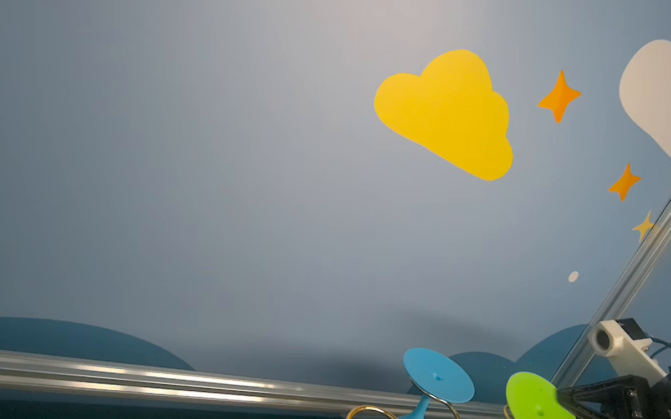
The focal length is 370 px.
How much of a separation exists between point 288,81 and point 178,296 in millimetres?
303

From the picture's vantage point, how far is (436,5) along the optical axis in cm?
48.9

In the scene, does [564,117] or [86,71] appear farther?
[564,117]

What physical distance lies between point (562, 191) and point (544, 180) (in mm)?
53

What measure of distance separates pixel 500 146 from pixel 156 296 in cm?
53.8

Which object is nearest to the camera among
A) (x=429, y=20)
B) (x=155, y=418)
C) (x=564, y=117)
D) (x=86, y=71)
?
(x=86, y=71)

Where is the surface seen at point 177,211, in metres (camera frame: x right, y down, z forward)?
(-0.192, 0.008, 0.503)

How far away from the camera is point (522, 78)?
54.6 cm

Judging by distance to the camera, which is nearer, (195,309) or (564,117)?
(195,309)

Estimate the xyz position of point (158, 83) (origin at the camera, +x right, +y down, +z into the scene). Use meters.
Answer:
(-0.185, -0.121, 0.459)

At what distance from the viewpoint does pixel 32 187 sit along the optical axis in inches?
18.29

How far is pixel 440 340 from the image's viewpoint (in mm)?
687

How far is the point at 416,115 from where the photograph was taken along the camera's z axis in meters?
0.53

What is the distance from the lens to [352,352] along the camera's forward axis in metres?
0.64

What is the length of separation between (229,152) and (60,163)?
171mm

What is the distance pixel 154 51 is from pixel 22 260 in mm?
272

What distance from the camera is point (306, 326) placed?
599 millimetres

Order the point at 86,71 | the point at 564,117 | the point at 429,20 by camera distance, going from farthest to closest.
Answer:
1. the point at 564,117
2. the point at 429,20
3. the point at 86,71

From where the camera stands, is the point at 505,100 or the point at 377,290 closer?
the point at 505,100

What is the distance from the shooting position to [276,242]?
542 millimetres

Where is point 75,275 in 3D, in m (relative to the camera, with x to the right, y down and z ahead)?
(-0.313, 0.080, 0.500)

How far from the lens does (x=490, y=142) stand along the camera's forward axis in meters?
0.57

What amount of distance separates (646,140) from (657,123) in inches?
1.24
